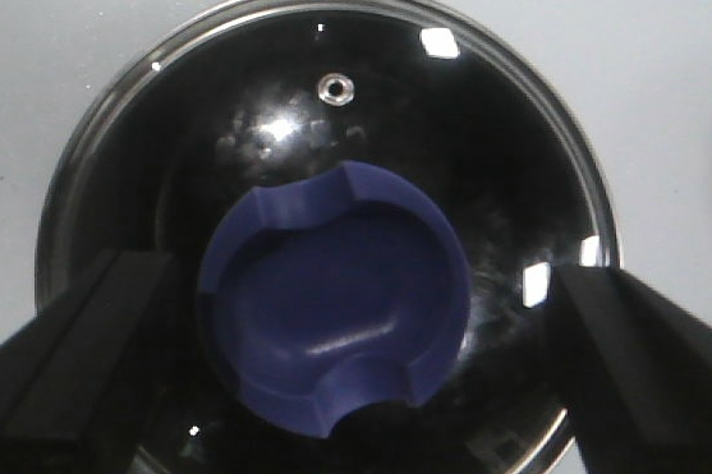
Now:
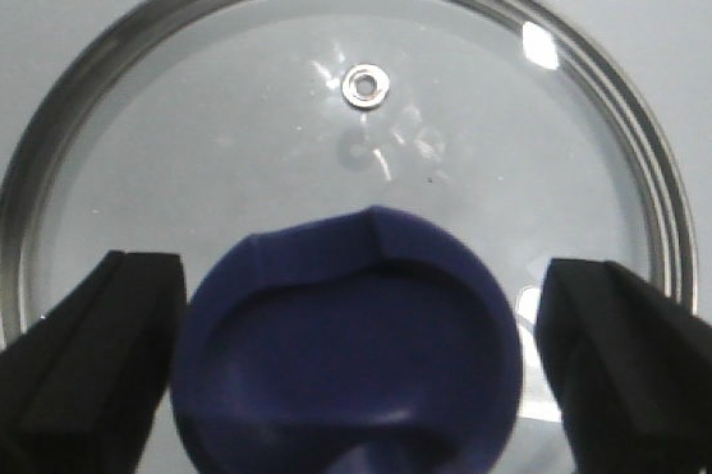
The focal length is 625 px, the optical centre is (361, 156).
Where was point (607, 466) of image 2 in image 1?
on the gripper
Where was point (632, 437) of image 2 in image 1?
on the gripper
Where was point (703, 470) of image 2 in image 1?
on the gripper
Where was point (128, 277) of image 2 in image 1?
on the gripper
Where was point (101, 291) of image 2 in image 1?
on the gripper
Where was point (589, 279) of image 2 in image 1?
on the gripper
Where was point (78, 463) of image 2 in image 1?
on the gripper
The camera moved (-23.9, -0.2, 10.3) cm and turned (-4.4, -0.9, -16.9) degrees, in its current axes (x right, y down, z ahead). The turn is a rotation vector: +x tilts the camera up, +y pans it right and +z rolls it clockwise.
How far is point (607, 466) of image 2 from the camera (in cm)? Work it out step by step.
Same point in image 1: it moves with the camera, so can't triangulate
Depth ≈ 8.0 cm
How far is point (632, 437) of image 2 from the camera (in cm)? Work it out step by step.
Same point in image 1: it moves with the camera, so can't triangulate
Depth ≈ 7.4 cm
